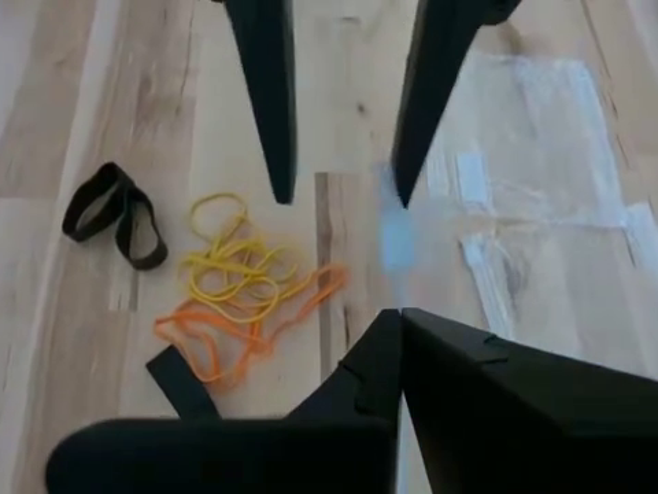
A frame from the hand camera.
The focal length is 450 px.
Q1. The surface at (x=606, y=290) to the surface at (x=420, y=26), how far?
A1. 0.28 m

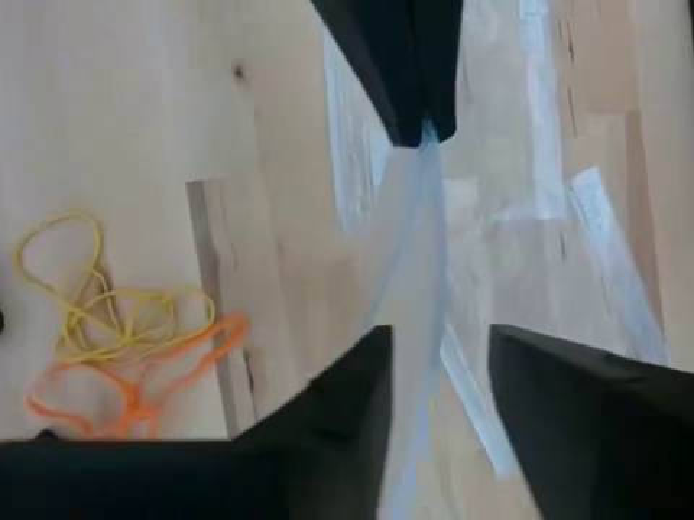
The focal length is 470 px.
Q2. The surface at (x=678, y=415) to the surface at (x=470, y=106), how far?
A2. 0.27 m

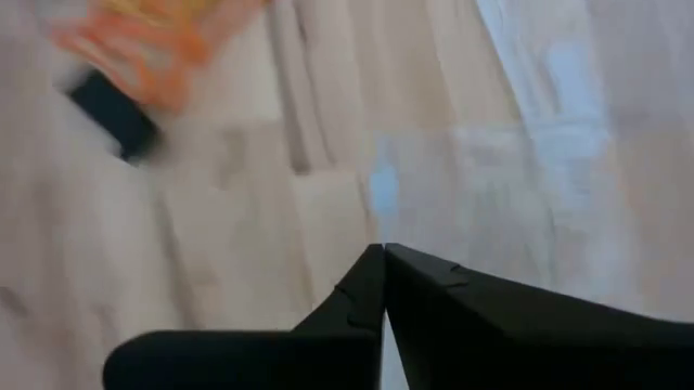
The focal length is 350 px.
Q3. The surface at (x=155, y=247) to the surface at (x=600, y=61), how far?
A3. 0.26 m

